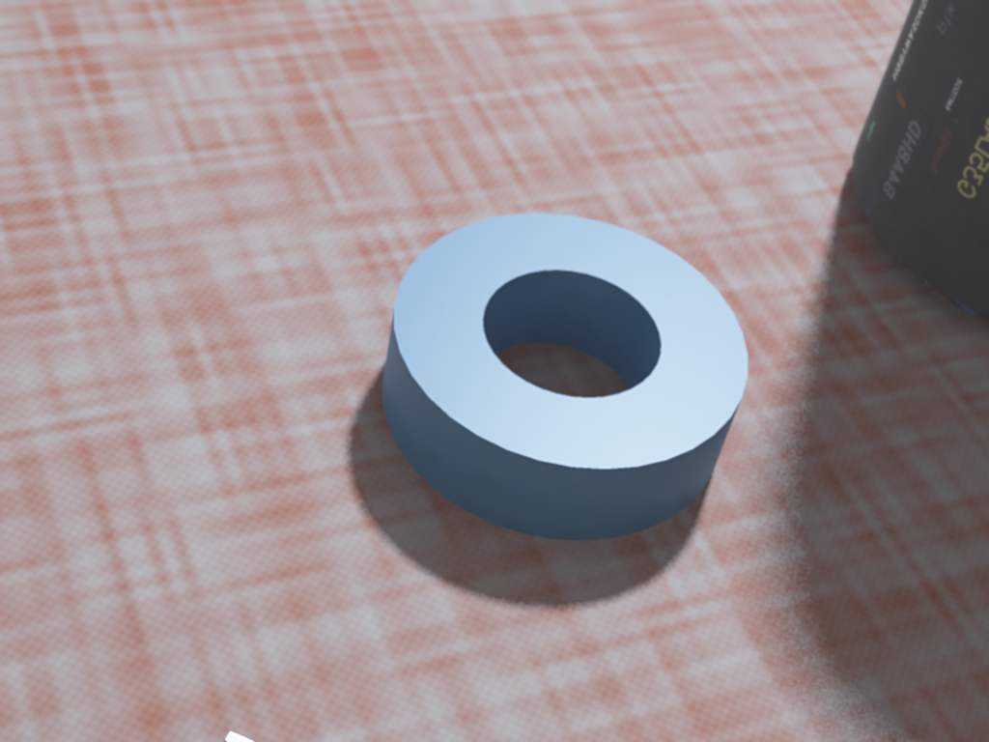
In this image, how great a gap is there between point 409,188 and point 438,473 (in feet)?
0.266

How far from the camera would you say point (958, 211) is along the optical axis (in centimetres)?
31.8

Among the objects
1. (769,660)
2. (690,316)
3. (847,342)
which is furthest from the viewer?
(847,342)

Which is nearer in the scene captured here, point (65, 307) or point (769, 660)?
point (769, 660)

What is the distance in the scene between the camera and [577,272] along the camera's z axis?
0.972 feet

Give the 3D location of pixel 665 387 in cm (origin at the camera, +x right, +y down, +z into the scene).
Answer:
(2.9, 0.3, 27.9)

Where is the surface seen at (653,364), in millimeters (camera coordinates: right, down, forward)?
(29, -1, 291)

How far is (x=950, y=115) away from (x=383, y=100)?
0.120 meters

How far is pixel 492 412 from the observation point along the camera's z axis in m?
0.268

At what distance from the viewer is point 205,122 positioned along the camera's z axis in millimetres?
340

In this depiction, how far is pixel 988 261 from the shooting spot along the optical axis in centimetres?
31.8

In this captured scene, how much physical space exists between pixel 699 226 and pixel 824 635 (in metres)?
0.103

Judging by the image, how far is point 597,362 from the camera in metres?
0.308

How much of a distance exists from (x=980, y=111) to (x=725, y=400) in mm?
79

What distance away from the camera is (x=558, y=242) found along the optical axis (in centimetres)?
30.1

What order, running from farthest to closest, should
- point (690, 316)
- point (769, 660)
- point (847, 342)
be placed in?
1. point (847, 342)
2. point (690, 316)
3. point (769, 660)

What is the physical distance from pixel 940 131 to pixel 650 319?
7.3cm

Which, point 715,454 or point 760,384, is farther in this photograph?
point 760,384

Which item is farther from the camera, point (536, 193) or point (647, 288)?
point (536, 193)

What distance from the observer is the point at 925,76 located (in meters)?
0.317

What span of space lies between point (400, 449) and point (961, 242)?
4.77 inches

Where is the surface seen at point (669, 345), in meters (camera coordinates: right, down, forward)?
(0.031, -0.005, 0.286)

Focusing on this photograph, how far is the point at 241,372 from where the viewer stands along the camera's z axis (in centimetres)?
29.2
